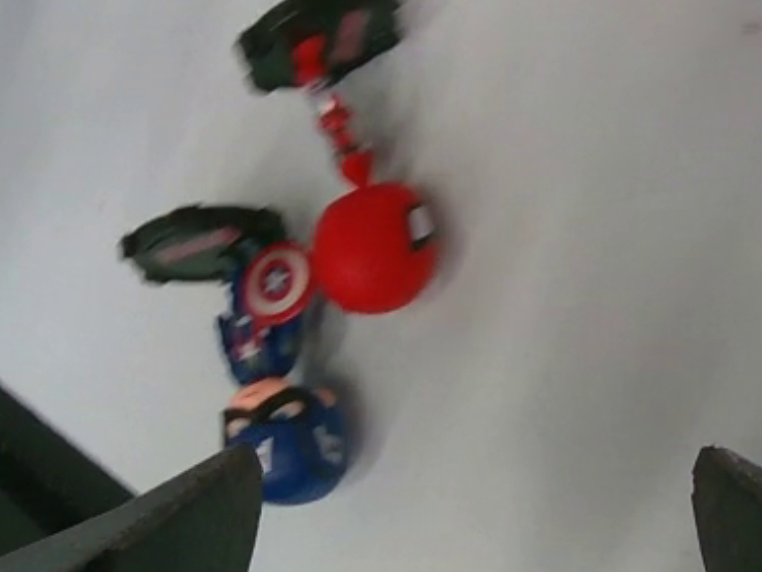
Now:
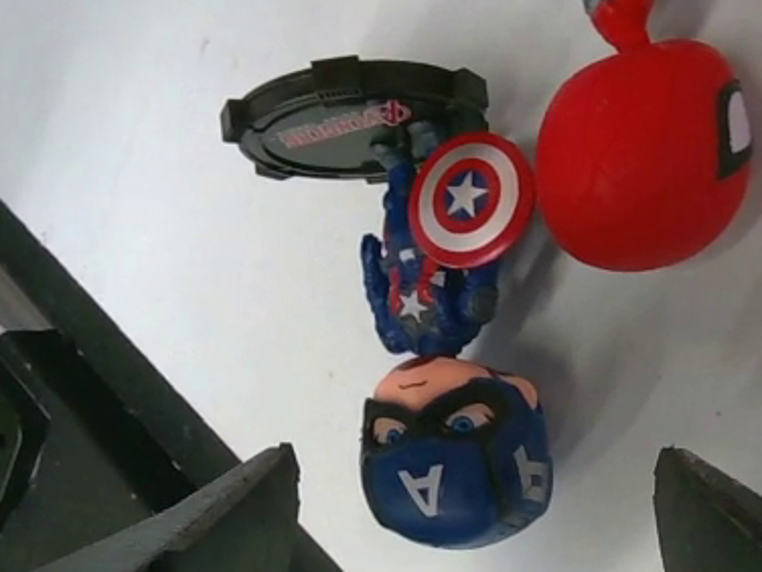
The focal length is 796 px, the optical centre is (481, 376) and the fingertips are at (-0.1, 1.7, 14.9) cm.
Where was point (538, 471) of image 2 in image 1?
[334, 442]
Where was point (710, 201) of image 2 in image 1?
[411, 267]
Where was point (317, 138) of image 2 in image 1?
[182, 255]
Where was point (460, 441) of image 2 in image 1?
[282, 424]
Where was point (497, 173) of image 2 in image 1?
[293, 264]
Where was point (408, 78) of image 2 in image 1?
[234, 214]
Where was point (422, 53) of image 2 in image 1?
[242, 200]
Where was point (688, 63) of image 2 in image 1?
[395, 193]
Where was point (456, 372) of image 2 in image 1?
[278, 384]
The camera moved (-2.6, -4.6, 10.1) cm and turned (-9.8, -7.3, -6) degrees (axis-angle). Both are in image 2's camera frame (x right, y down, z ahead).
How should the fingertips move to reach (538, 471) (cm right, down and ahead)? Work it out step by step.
In image 1: (334, 442)
Lens distortion: small
With the camera's turn undone = (334, 442) rotated by (9.8, 7.3, 6) degrees = (438, 295)
Parallax in y = 295 − 471 = -176 px
Pixels from centre = 295 − 376 = -81 px
Depth = (focal length × move down − pixels from centre × move ahead) ÷ parallax = (796 × (-4.6) − (-81) × 10.1) ÷ (-176) = (-3661.6 − (-818.1)) ÷ (-176) = -2843.5 ÷ (-176) = 16.2 cm
Right of the camera = (x − centre x) × depth ÷ focal length = (538 − 481) × 16.2 ÷ 796 = 1.2 cm
Down from the camera = (y − centre y) × depth ÷ focal length = (471 − 376) × 16.2 ÷ 796 = 1.9 cm
Offset = (right, down, depth) − fingertips = (1.2, 1.9, 16.2) − (-0.1, 1.7, 14.9) = (1.3, 0.2, 1.3) cm
Between the fingers? maybe
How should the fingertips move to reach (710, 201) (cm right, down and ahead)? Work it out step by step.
In image 1: (411, 267)
Lens distortion: small
With the camera's turn undone = (411, 267) rotated by (9.8, 7.3, 6) degrees = (531, 122)
Parallax in x = 531 − 710 = -179 px
Pixels from centre = 531 − 481 = 50 px
Depth = (focal length × move right − pixels from centre × move ahead) ÷ parallax = (796 × (-2.6) − 50 × 10.1) ÷ (-179) = (-2069.6 − 505) ÷ (-179) = -2574.6 ÷ (-179) = 14.4 cm
Right of the camera = (x − centre x) × depth ÷ focal length = (710 − 481) × 14.4 ÷ 796 = 4.1 cm
Down from the camera = (y − centre y) × depth ÷ focal length = (201 − 376) × 14.4 ÷ 796 = -3.2 cm
Offset = (right, down, depth) − fingertips = (4.1, -3.2, 14.4) − (-0.1, 1.7, 14.9) = (4.2, -4.9, -0.5) cm
Between the fingers? no
